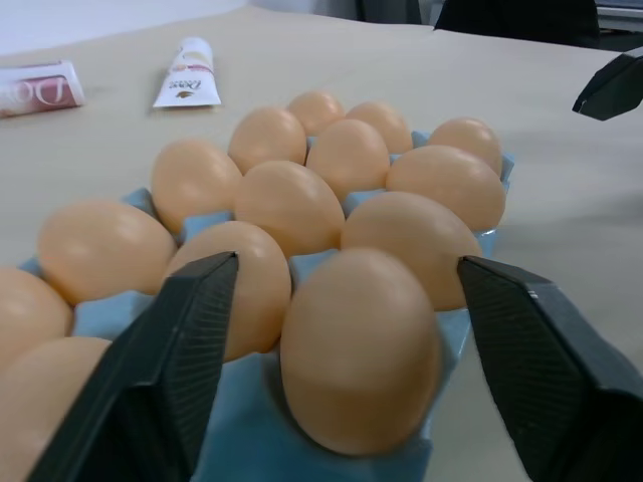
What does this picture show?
A robot gripper's dark fingers are reaching toward brown eggs held in a blue tray on a pale table, with two tubes lying behind them.
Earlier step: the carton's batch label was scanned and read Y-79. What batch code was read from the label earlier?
Y-79
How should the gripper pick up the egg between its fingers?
Close the fingers slowly and gently around its sides, then lift it straight up so the shell doesn't crack.
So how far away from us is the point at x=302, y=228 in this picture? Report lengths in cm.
14.1 cm
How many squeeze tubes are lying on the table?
Two tubes
